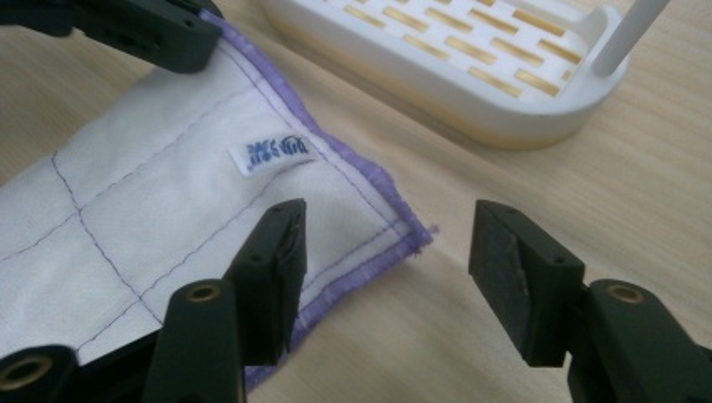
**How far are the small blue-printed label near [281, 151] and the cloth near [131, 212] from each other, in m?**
0.064 metres

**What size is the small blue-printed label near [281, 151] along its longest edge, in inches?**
1.0 inches

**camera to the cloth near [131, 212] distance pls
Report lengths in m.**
0.139 metres

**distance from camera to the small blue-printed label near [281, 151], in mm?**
128 millimetres

